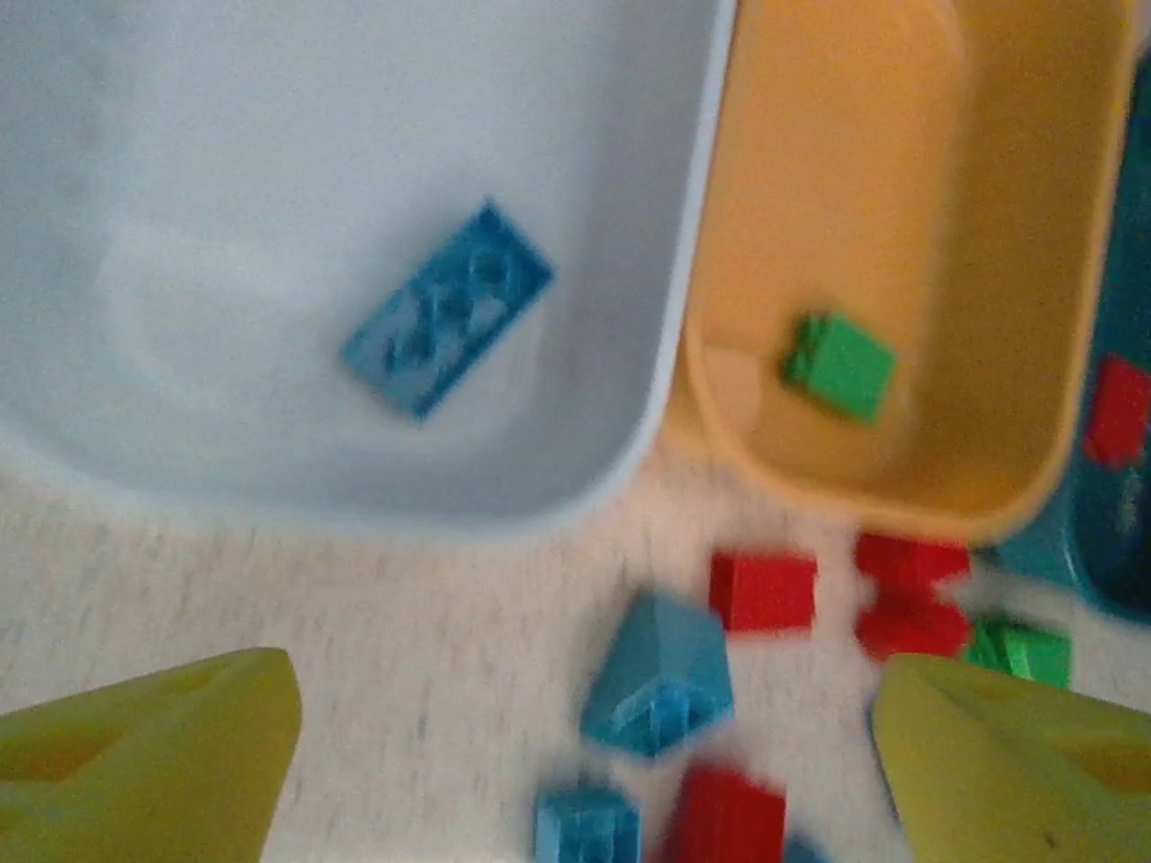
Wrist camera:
right or left: where does the blue brick located at (441, 322) have to go to get to the white tray located at (229, 171)? -> left
If the robot picked up the white tray located at (229, 171), which way would it have to carry it in the image to reach the small green lego located at (837, 364), down or up? -> down
On screen, relative to the blue brick located at (441, 322), is the white tray located at (229, 171) up or down? -> up
Tell me whether the small green lego located at (837, 364) is left or right of the white tray located at (229, 171) in the image. -> right
Does the width of the blue brick located at (441, 322) fall short of 5 cm? -> yes
